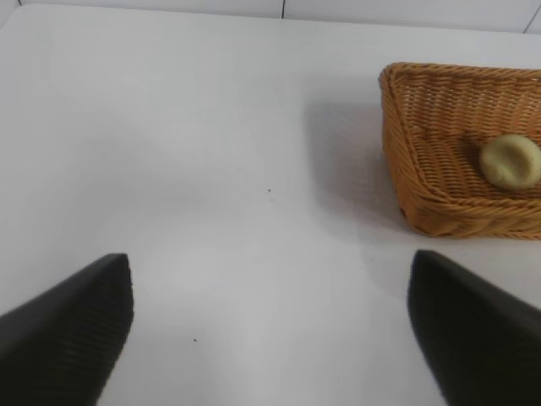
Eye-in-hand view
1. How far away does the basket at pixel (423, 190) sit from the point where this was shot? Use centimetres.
36.3 centimetres
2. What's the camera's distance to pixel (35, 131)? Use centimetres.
47.3 centimetres
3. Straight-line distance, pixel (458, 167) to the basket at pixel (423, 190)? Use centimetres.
14.9 centimetres
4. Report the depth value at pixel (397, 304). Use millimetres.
378 millimetres
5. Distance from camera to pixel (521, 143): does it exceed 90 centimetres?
no
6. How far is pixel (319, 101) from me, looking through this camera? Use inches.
21.7 inches
